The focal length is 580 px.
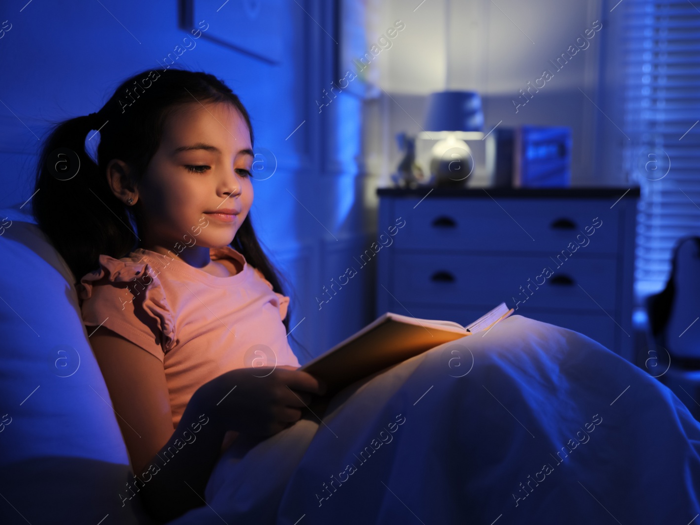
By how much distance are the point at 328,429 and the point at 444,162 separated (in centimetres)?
237

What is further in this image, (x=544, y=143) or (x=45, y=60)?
(x=544, y=143)

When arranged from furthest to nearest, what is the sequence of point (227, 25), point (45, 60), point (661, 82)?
point (661, 82)
point (227, 25)
point (45, 60)

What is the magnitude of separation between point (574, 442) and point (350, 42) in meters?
2.23

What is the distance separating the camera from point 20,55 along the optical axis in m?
0.98

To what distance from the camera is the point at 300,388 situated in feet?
2.23

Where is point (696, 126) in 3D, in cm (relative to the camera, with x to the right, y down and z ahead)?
(172, -68, 288)

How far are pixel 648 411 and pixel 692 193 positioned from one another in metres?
2.74

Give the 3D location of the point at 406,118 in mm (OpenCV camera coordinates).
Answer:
(314, -797, 3234)

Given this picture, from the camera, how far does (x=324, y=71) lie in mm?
2316

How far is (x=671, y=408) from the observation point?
59cm

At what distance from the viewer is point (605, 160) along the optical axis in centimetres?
300

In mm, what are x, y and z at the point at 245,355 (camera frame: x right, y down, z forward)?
(-159, 142, 895)

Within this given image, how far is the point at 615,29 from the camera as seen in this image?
9.52 ft

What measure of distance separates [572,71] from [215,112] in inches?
102

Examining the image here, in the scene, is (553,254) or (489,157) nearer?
(553,254)

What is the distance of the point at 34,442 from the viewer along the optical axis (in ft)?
1.90

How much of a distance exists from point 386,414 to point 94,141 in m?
0.80

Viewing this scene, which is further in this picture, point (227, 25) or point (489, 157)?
point (489, 157)

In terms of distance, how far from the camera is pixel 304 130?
216 cm

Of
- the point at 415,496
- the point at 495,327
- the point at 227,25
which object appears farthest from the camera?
the point at 227,25

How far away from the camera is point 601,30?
2.93m

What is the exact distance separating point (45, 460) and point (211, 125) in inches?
20.5
